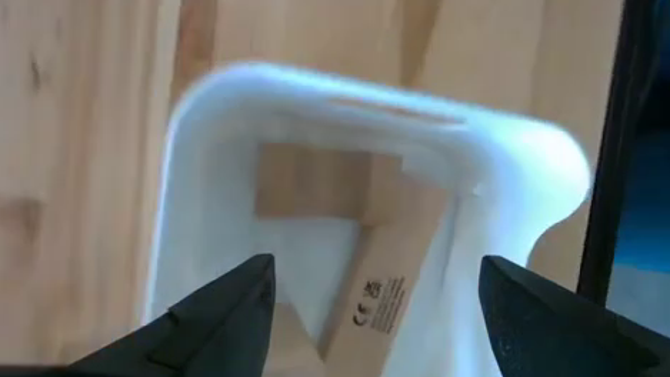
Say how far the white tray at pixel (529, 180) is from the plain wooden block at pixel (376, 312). approximately 98 mm
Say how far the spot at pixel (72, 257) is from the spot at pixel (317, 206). approximately 108 mm
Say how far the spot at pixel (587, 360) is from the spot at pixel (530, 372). approximately 17 mm
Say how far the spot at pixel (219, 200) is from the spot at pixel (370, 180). approximately 72 mm
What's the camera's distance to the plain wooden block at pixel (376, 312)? approximately 215 mm
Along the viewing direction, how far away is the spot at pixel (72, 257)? approximately 196 mm
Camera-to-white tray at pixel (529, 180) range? approximately 223 mm
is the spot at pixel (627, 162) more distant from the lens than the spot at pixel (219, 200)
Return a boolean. true
